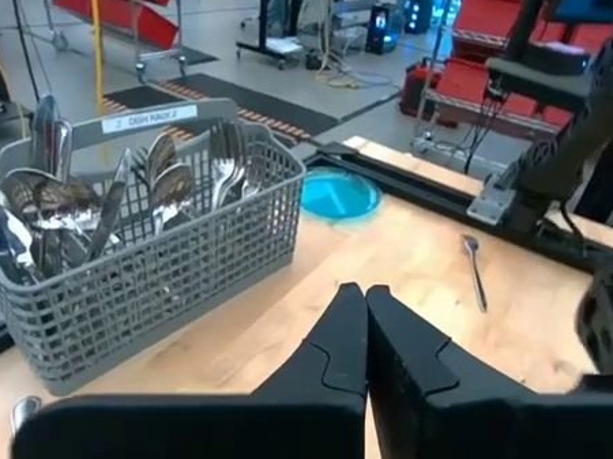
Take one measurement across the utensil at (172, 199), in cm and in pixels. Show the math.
True span ~ 3.5 cm
Edge pixels: (151, 193), (185, 203)
Span in the image = sqrt((185 - 151)**2 + (203 - 193)**2) = 35 px
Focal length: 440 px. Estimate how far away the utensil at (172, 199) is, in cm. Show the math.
Distance from the camera = focal length * true span / span in the image = 440 * 3.5 / 35 = 44.0 cm
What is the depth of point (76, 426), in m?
0.03
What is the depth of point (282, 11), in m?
4.01
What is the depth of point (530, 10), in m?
1.05
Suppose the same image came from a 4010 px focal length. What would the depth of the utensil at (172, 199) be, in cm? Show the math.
Distance from the camera = focal length * true span / span in the image = 4010 * 3.5 / 35 = 401.0 cm
